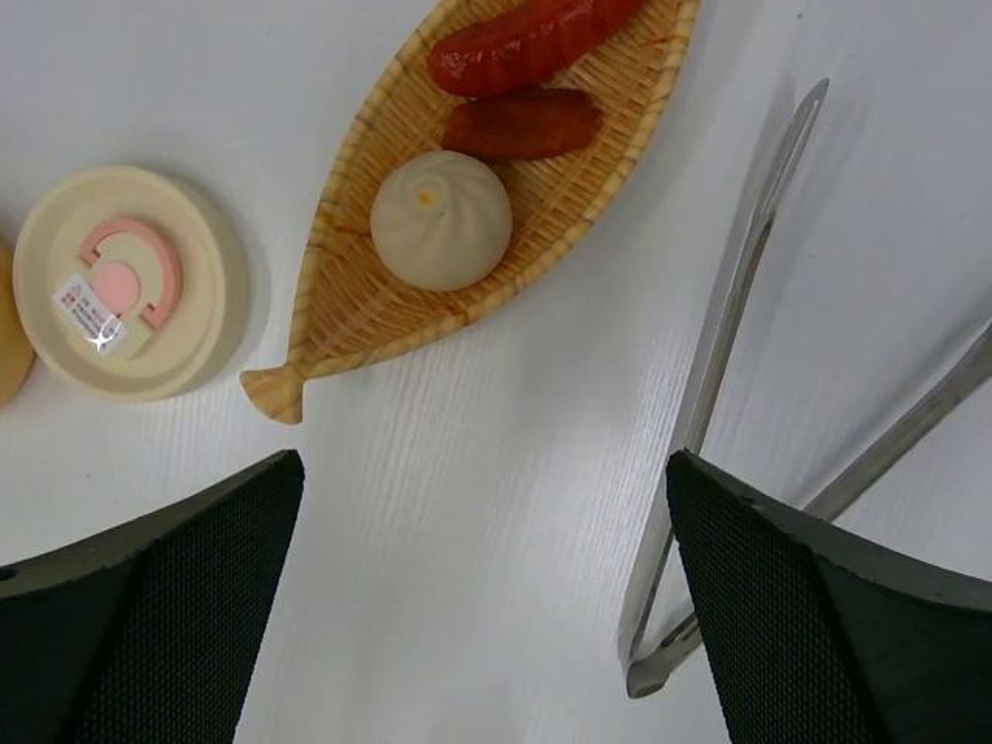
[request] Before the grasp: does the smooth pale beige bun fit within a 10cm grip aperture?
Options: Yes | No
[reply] Yes
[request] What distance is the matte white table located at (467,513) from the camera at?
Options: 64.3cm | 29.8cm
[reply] 29.8cm
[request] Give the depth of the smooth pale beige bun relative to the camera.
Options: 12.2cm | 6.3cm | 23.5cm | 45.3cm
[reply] 23.5cm
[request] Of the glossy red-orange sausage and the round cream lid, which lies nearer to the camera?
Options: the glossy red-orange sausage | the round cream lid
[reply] the glossy red-orange sausage
